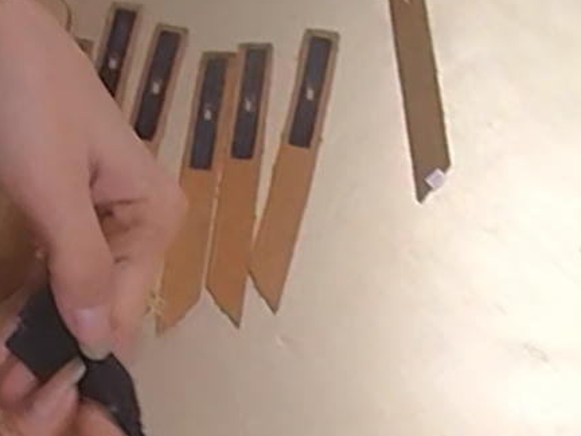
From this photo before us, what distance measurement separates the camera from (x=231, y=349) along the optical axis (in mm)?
347

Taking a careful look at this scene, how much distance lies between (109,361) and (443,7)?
22.4 centimetres

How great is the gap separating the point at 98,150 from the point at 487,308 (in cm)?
17.2

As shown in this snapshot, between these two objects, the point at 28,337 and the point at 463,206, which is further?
the point at 463,206

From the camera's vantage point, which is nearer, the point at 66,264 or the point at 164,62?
the point at 66,264

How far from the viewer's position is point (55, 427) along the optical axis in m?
0.276

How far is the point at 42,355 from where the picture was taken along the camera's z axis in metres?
0.295

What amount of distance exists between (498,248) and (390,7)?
12.3 centimetres

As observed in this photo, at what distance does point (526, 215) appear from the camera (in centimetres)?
36.2

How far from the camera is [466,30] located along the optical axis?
0.390 meters

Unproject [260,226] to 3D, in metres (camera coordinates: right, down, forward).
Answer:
(-0.013, 0.004, 0.364)

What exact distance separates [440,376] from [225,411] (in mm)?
87

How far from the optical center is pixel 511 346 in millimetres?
347

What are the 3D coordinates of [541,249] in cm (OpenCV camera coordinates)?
(10.5, 1.3, 35.8)

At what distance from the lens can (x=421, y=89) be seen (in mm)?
383

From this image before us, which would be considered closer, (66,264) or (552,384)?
(66,264)

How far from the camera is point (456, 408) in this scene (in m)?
0.338

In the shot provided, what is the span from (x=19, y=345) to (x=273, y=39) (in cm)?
18.0

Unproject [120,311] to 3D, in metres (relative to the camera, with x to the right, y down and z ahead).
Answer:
(-0.057, 0.031, 0.284)

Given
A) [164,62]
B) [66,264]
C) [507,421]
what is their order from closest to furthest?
[66,264] < [507,421] < [164,62]

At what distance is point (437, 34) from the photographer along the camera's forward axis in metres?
0.392

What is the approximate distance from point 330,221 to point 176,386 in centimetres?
9.4

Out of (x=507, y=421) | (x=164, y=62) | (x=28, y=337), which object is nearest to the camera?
(x=28, y=337)
